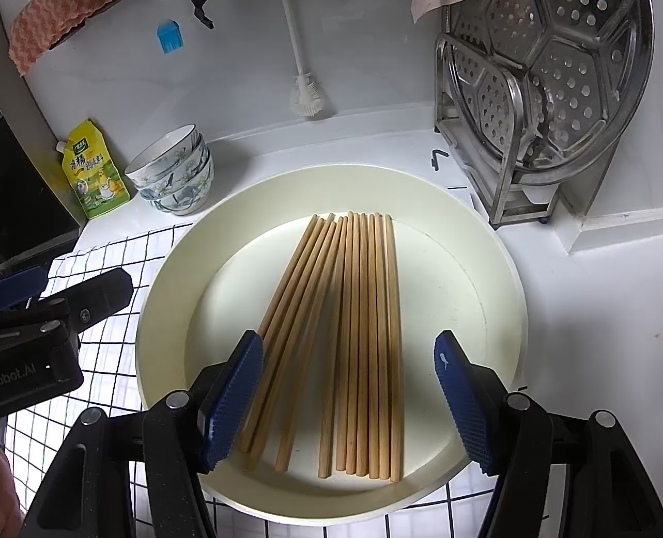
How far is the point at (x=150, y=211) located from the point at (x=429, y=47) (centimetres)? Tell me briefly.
Taking depth into account, the point at (x=150, y=211) and the point at (x=429, y=47) are 48.9 centimetres apart.
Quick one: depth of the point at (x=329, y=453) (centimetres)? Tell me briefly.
Relative to the camera, the point at (x=329, y=453) sits at a depth of 19.6 centimetres.
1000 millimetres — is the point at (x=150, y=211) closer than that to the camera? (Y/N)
Y
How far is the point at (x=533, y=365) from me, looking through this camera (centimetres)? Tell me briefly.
Seen from the camera, the point at (x=533, y=365) lies at a depth of 22.1 centimetres.
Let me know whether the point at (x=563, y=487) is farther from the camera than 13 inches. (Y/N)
N
